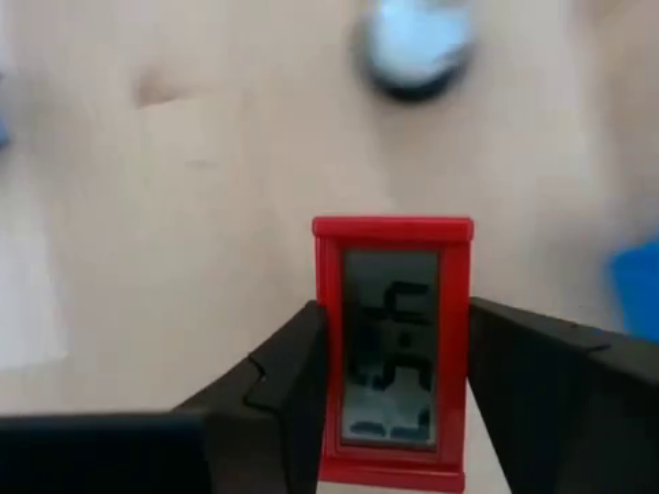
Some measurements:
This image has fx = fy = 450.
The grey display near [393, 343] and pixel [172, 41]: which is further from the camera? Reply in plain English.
That would be pixel [172, 41].
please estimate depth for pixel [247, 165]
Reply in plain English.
Around 18.6 cm.
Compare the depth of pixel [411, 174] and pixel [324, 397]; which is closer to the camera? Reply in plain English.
Pixel [324, 397] is nearer the lens.
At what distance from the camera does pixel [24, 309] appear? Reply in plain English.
Its depth is about 19.1 cm.
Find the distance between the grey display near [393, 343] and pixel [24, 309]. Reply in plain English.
I get 16.9 cm.
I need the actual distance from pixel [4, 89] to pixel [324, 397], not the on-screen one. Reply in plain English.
19.4 cm
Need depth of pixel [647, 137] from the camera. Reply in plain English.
17.6 cm or so.
